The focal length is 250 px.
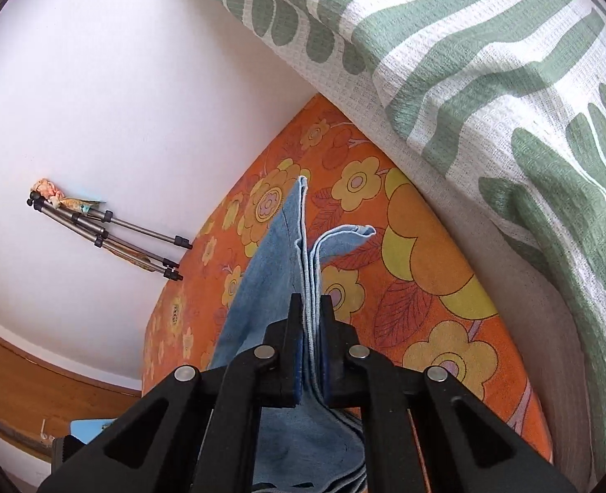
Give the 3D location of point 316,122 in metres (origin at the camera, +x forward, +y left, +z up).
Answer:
(0.389, -0.021, 0.207)

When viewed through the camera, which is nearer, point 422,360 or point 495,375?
point 495,375

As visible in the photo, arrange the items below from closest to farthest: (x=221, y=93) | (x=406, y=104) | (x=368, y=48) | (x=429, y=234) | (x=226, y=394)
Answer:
(x=226, y=394), (x=368, y=48), (x=406, y=104), (x=429, y=234), (x=221, y=93)

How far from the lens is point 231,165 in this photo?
1.700 ft

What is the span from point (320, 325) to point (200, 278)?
1.534 feet

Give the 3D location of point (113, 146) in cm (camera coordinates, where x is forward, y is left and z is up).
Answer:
(40.3, 40.8, 20.9)

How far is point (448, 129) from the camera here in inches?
5.38

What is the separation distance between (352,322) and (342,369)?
0.139m

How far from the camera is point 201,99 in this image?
395 millimetres

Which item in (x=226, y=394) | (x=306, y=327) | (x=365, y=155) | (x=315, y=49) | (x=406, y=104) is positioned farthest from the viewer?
(x=365, y=155)

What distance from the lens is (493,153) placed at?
10.6 cm

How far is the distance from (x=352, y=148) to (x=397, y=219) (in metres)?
0.128

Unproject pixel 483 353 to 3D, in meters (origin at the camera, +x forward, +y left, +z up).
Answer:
(0.123, -0.115, -0.070)

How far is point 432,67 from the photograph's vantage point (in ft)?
0.390

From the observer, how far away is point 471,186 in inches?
5.20

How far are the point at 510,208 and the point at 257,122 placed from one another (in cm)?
46.5

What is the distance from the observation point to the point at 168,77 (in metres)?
0.342

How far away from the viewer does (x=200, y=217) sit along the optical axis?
0.606 m

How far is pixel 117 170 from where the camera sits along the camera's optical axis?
1.462 ft

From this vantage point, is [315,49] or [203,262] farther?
[203,262]

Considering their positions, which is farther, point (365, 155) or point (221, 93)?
point (221, 93)

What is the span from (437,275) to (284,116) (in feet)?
1.396

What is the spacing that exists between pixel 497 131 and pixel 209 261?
512 mm
